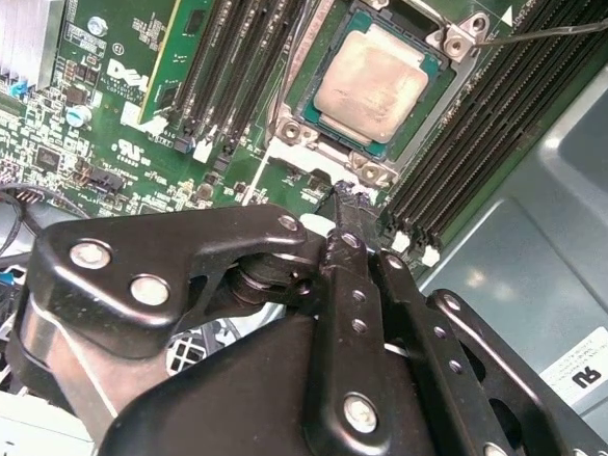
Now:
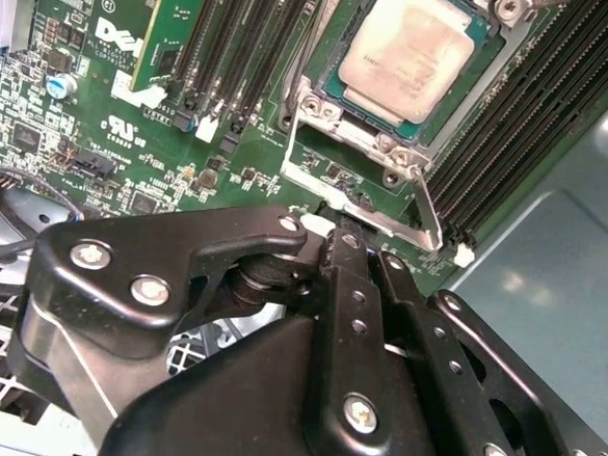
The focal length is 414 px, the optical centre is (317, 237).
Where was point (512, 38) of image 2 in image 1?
[462, 71]
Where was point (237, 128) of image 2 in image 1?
[228, 150]
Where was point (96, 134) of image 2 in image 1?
[107, 155]
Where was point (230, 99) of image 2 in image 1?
[222, 124]
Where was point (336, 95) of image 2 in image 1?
[312, 120]
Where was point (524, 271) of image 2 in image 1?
[484, 269]
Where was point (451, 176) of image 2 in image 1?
[417, 186]
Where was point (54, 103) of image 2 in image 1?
[72, 130]
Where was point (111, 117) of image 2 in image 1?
[121, 141]
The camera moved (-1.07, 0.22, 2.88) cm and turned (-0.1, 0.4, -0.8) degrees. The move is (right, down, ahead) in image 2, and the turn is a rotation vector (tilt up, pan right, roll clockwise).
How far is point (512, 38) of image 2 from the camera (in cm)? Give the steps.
Same point in image 1: (462, 71)
Lens distortion: small
Without the rotation = (462, 71) rotated by (0.1, -0.4, 0.8) degrees = (461, 73)
Disparity in x = 461 - 512 = -51 px
Pixels from centre = 461 - 317 = 144 px
Depth = (focal length * move right - pixels from centre * move ahead) / disparity = (414 * (-1.07) - 144 * 2.88) / (-51) = (-442.98 - 414.72) / (-51) = -857.7 / (-51) = 16.8 cm
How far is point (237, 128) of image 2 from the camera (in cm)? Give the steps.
Same point in image 1: (228, 150)
Lens distortion: small
Without the rotation = (228, 150) rotated by (0.1, -0.4, 0.8) degrees = (226, 148)
Disparity in y = 148 - 128 = 20 px
Pixels from centre = 148 - 237 = -89 px
Depth = (focal length * move down - pixels from centre * move ahead) / disparity = (414 * 0.22 - (-89) * 2.88) / 20 = (91.08 - (-256.32)) / 20 = 347.4 / 20 = 17.4 cm
